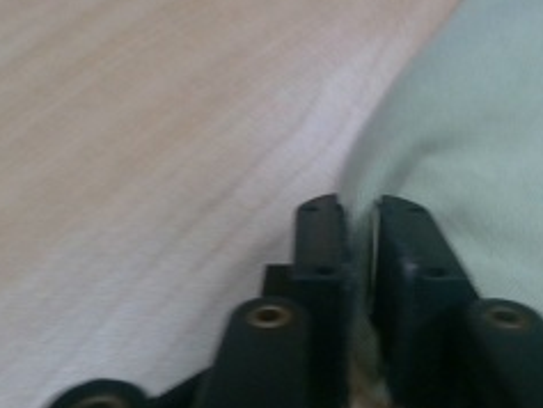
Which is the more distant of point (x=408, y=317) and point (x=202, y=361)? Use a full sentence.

In this photo, of point (x=408, y=317) and point (x=202, y=361), the more distant one is point (x=202, y=361).

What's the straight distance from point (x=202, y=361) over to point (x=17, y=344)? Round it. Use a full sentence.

The real-world distance between point (x=202, y=361) and point (x=17, y=344) is approximately 4 centimetres.

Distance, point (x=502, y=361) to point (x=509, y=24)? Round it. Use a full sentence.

The distance from point (x=502, y=361) to point (x=509, y=24) is 10 centimetres.

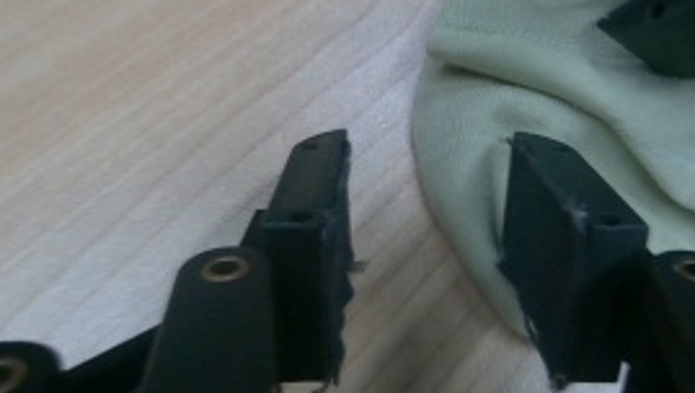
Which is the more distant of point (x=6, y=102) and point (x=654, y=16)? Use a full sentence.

In this photo, of point (x=6, y=102) and point (x=654, y=16), the more distant one is point (x=6, y=102).

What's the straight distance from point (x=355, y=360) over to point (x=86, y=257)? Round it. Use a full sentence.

The real-world distance between point (x=355, y=360) and point (x=86, y=257) is approximately 6 centimetres.

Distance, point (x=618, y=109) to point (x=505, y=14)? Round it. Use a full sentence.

The distance from point (x=618, y=109) to point (x=505, y=14) is 3 centimetres.

